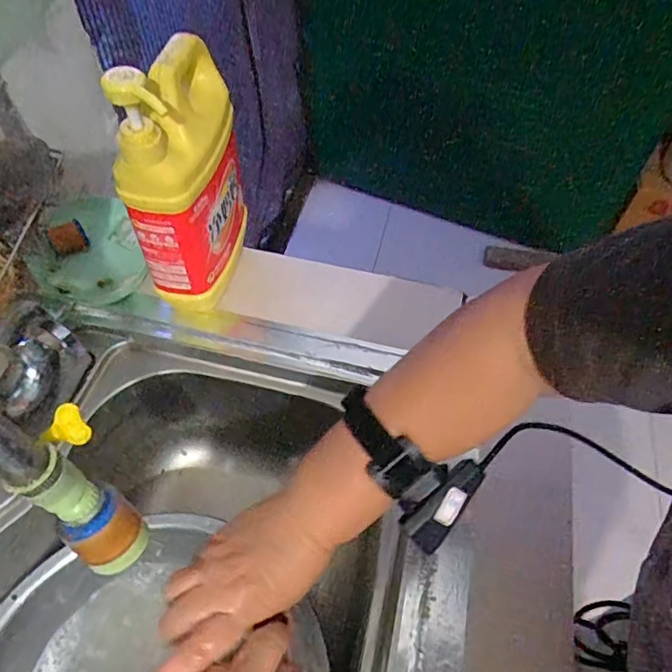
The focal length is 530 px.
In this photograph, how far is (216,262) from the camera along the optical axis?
502 millimetres

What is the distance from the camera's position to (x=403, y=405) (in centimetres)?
34.2

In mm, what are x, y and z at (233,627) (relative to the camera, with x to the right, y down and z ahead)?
(-63, 178, 320)

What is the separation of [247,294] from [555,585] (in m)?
0.423

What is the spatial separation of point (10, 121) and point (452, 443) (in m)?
0.509

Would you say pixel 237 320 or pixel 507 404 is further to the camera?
pixel 237 320

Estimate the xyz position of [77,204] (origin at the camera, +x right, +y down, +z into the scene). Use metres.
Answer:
(-0.290, -0.147, 0.588)

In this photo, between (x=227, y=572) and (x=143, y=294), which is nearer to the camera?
(x=227, y=572)

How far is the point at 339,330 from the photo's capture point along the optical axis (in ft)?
2.062

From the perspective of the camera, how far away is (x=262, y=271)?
60.7cm

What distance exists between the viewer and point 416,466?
0.341 metres

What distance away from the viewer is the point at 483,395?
333mm

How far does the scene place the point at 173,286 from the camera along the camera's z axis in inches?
19.59

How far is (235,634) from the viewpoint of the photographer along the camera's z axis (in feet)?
1.047

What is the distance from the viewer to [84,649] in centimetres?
52.5

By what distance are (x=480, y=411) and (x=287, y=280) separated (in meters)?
0.329

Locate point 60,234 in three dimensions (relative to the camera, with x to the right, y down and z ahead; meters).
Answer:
(-0.293, -0.108, 0.557)

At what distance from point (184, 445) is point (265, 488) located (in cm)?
11.3

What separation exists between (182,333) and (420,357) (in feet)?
0.931

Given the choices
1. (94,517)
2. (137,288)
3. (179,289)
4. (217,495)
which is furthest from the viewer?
(217,495)

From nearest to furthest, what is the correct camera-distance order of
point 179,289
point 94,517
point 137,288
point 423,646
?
point 94,517 < point 423,646 < point 179,289 < point 137,288

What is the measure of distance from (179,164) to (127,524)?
0.851 feet

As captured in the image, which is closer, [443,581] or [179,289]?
[443,581]
